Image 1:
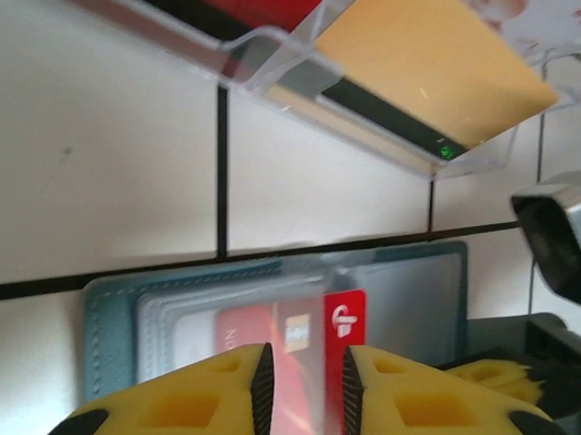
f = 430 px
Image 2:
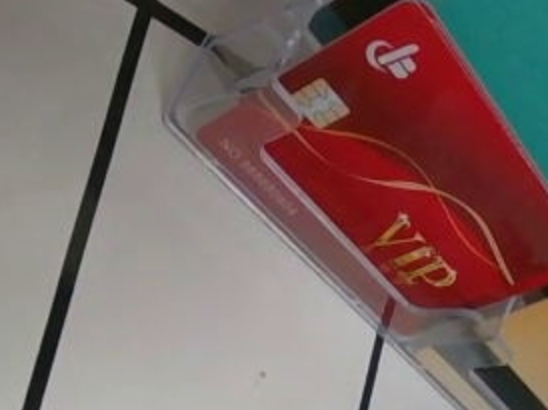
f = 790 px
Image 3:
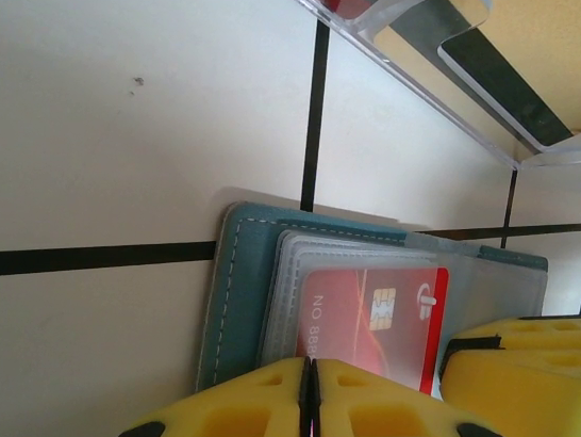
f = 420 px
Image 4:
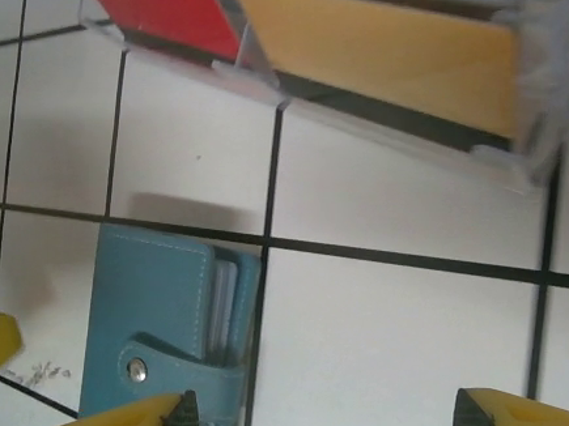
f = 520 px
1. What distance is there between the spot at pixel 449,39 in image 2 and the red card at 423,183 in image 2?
Straight line: 3.6 cm.
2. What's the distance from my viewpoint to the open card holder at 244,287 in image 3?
That's 8.9 cm.
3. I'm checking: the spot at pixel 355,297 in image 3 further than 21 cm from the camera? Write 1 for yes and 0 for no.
0
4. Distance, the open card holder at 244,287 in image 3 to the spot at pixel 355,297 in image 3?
Straight line: 2.8 cm.
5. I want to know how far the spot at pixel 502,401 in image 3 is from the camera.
It's 10.6 cm away.
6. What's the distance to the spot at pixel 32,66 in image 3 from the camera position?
The camera is 6.7 cm from the spot at pixel 32,66 in image 3.
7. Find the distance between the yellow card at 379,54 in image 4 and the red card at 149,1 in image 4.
Roughly 10.0 cm.
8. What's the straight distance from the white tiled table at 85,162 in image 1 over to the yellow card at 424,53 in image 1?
I get 9.4 cm.
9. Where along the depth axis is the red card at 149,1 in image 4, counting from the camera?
About 19.3 cm.
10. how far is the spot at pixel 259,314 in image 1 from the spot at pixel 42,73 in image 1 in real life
It's about 8.1 cm.
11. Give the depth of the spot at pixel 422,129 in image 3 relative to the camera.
Maybe 12.3 cm.
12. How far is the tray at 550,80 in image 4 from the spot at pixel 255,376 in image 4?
approx 14.4 cm
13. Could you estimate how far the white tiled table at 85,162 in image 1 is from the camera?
Roughly 10.5 cm.
